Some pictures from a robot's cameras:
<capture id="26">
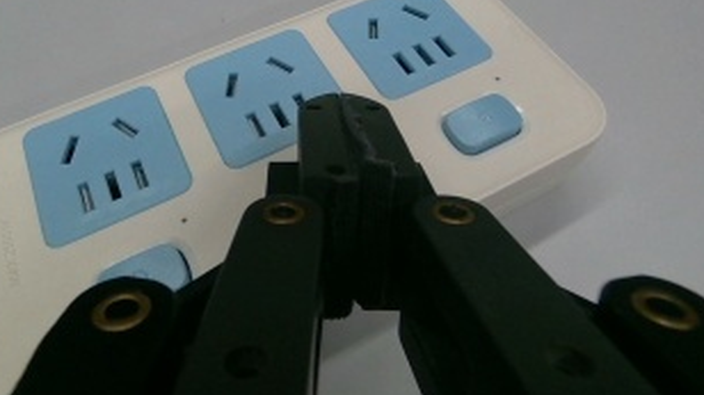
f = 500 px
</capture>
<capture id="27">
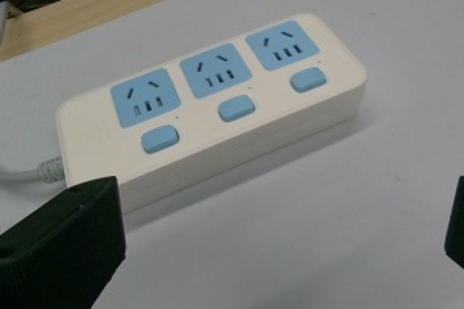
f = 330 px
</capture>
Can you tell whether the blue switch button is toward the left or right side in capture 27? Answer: Left.
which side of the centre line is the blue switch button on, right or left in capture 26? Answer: Right.
